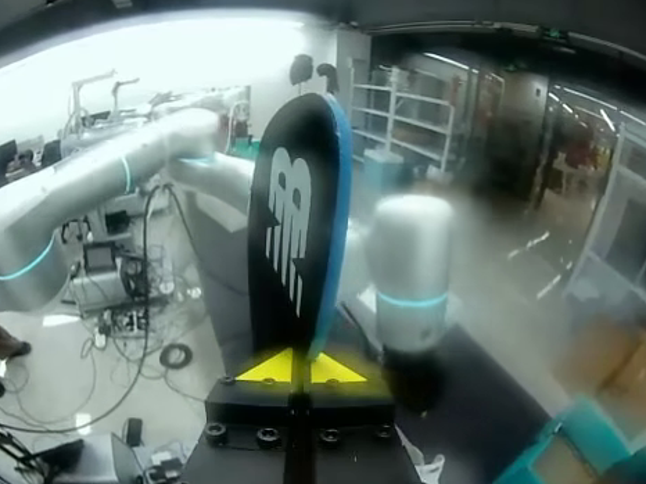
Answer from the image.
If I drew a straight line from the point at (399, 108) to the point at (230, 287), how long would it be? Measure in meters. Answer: 4.040
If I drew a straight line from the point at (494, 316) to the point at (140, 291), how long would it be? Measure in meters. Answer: 2.706
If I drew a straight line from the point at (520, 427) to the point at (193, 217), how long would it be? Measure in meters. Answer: 1.581
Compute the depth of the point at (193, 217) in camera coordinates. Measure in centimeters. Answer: 137.6
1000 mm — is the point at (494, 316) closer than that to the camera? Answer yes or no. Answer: no
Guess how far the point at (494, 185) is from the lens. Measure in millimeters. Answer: 4694
